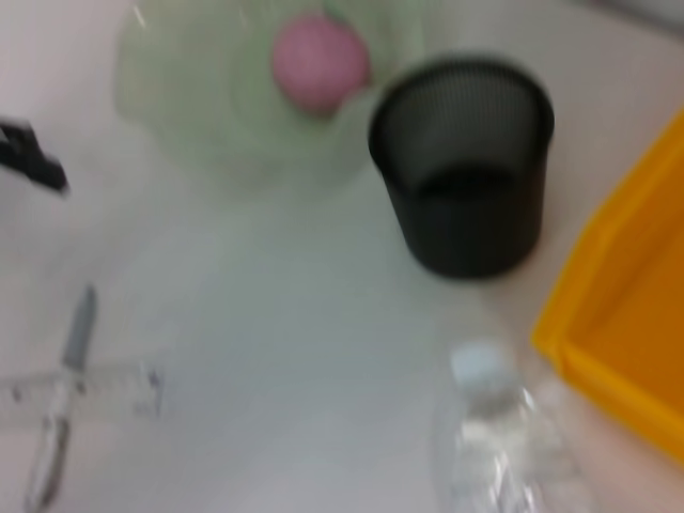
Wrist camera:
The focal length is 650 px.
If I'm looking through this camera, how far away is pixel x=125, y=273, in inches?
16.6 inches.
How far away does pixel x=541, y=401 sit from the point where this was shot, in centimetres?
33.0 centimetres.
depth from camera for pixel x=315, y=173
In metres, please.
0.421 metres.
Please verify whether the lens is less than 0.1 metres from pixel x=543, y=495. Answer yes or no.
No.
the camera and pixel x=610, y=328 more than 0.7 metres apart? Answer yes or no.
No.
